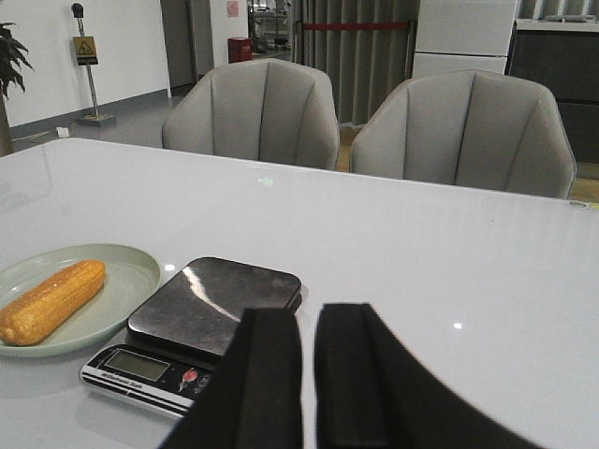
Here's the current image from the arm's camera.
**Question:** Between point <486, 134> and the corn @ <52, 300>, which is at greater depth?
**Answer:** point <486, 134>

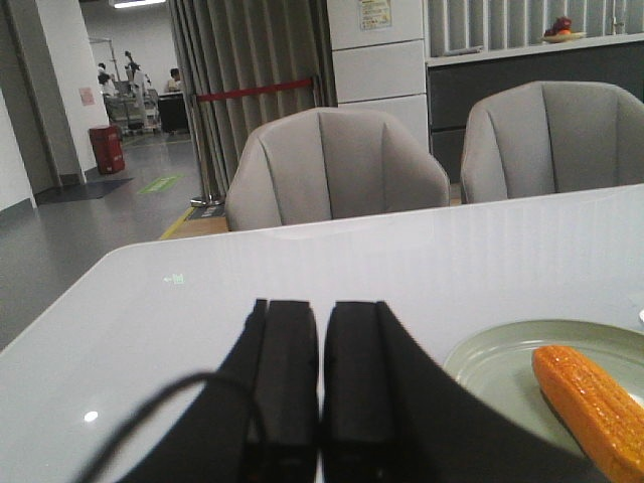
**Question:** Between point <216, 250> and the corn @ <593, 408>, which is at greater depth?
**Answer:** point <216, 250>

